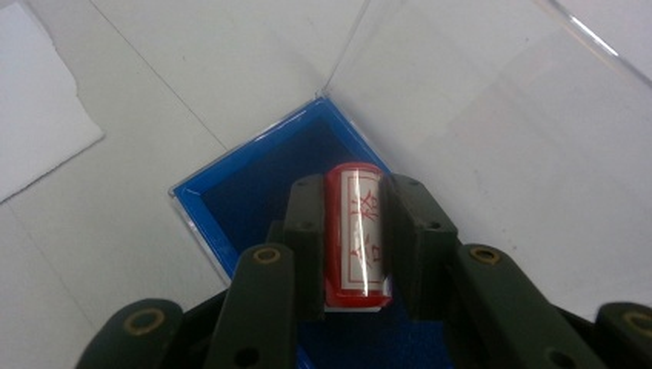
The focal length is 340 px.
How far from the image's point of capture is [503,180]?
0.172 meters

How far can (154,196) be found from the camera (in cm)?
15.9

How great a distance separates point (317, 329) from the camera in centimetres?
13.1

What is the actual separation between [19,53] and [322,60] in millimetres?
163

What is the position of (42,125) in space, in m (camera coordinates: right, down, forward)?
(-0.142, -0.029, 0.166)

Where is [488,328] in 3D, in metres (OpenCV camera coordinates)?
(0.027, 0.024, 0.054)

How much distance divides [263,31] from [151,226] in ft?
0.405

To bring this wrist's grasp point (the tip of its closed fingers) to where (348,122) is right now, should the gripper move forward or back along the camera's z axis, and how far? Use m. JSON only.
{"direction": "forward", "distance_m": 0.045}

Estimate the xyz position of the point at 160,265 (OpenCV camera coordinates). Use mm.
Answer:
(-74, 36, 149)

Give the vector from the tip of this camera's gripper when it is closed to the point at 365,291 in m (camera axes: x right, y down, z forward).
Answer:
(0.001, 0.020, -0.029)

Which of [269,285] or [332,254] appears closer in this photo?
[269,285]

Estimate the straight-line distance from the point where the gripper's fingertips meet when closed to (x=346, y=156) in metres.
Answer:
0.047

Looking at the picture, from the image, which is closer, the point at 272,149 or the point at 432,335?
the point at 432,335

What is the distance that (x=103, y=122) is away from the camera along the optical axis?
6.65 inches

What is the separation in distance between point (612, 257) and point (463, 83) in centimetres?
11.6

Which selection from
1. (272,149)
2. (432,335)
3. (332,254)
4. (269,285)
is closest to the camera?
(269,285)

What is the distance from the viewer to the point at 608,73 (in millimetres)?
199

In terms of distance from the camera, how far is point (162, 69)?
181 mm

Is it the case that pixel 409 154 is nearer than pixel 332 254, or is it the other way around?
pixel 332 254

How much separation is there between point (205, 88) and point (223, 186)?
6.5 centimetres

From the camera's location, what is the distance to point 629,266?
6.41 inches

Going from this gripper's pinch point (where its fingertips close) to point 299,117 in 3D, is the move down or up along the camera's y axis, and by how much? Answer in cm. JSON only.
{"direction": "up", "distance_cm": 3.8}

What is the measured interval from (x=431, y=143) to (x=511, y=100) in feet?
0.186

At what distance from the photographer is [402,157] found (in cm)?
17.3

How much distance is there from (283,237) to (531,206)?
0.482 ft

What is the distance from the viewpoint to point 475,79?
7.52 inches

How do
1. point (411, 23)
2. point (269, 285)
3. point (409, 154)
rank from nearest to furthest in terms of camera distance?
point (269, 285)
point (409, 154)
point (411, 23)
